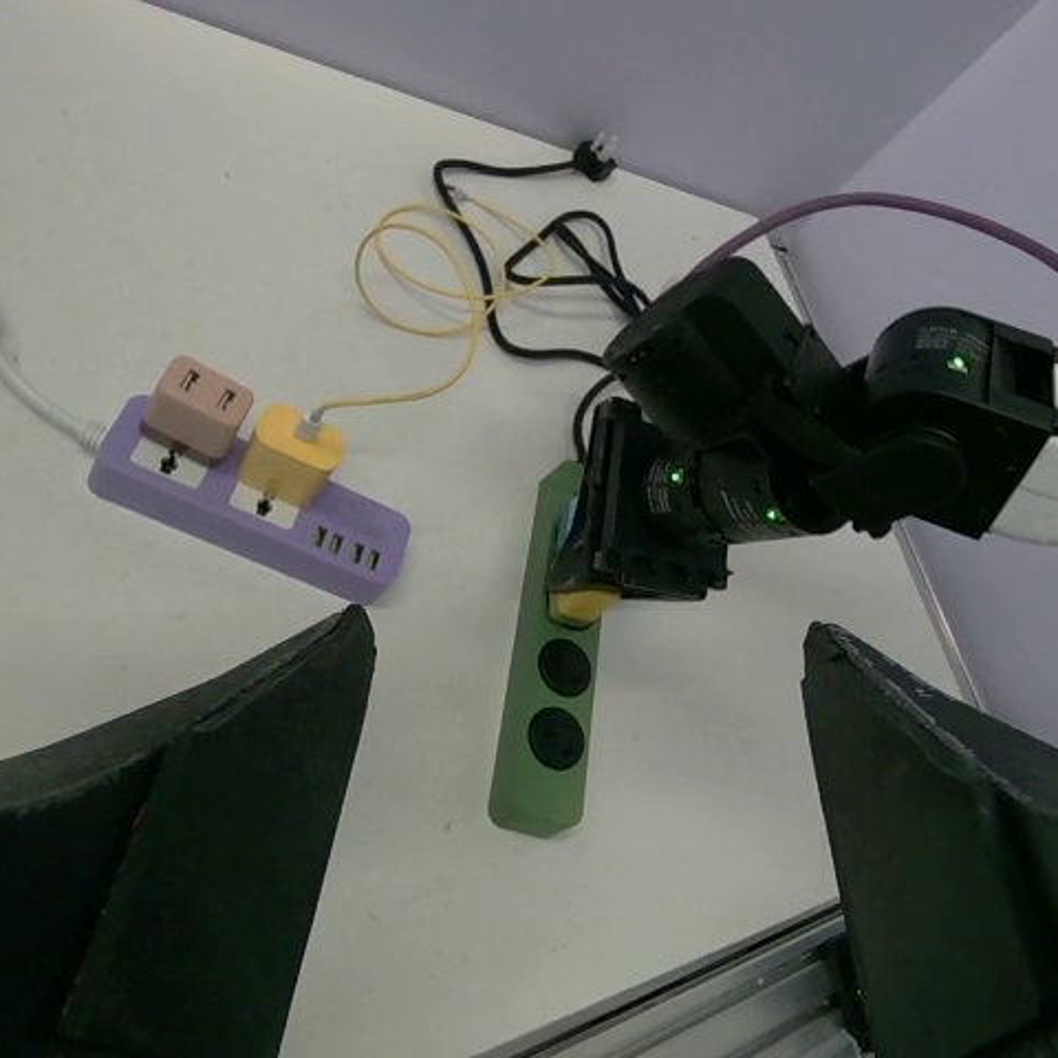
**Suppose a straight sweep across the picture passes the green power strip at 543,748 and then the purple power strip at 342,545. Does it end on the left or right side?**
Left.

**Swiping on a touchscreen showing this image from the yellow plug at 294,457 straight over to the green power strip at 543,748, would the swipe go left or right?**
Right.

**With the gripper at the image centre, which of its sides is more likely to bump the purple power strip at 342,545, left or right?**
Left.

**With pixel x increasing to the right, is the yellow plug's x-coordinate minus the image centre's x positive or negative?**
Negative.

